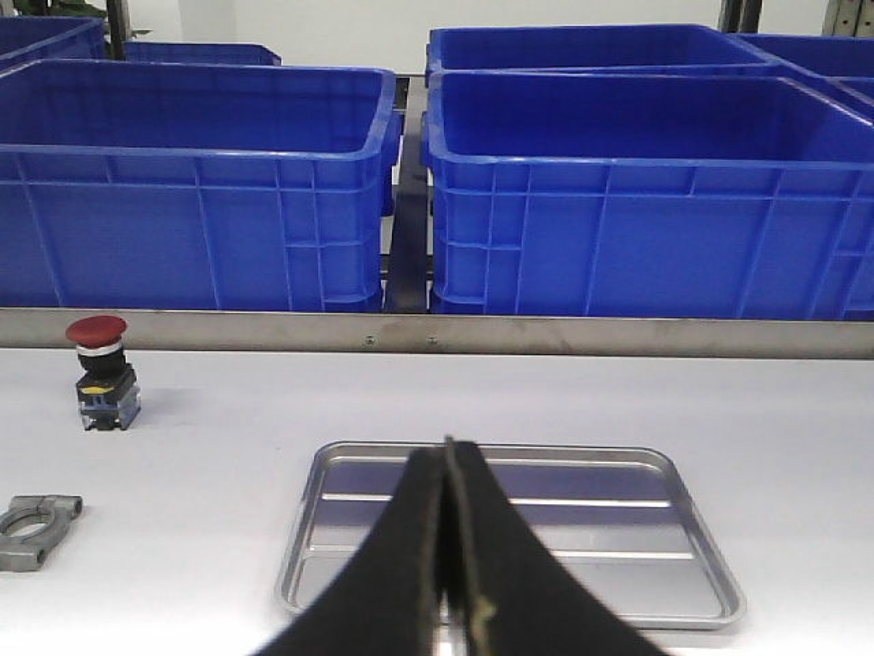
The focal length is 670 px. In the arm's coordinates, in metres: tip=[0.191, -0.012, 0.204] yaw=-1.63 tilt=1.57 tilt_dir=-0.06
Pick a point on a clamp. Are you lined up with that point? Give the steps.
Clamp: pixel (22, 552)
Going straight down, the gripper lands: below the image
Gap right in the image: about -0.218 m
Gap up in the image: about 0.190 m
Image right, in the arm's axes = (cos(yaw), sin(yaw)) = (cos(-1.63), sin(-1.63)) = (-0.059, -0.998)
Image up, in the arm's axes = (-sin(yaw), cos(yaw)) = (0.998, -0.059)
Move = gap right * image right + gap up * image up = -0.218 * (-0.059, -0.998) + 0.190 * (0.998, -0.059) = (0.202, 0.206) m
New position = tip + move = (0.191, -0.012) + (0.202, 0.206) = (0.393, 0.194) m
Distance to move = sqrt(0.202^2 + 0.206^2) = 0.289 m
Lined up (within 0.02 m)? 0.289 >= 0.02, so no
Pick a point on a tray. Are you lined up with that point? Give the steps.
Tray: pixel (615, 513)
Going straight down, the gripper lands: below the image
Gap right in the image: about 0.108 m
Gap up in the image: about 0.243 m
Image right, in the arm's axes = (cos(yaw), sin(yaw)) = (cos(-1.63), sin(-1.63)) = (-0.059, -0.998)
Image up, in the arm's axes = (-sin(yaw), cos(yaw)) = (0.998, -0.059)
Move = gap right * image right + gap up * image up = 0.108 * (-0.059, -0.998) + 0.243 * (0.998, -0.059) = (0.236, -0.122) m
New position = tip + move = (0.191, -0.012) + (0.236, -0.122) = (0.427, -0.134) m
Distance to move = sqrt(0.236^2 + (-0.122)^2) = 0.266 m
Lined up (within 0.02 m)? 0.266 >= 0.02, so no
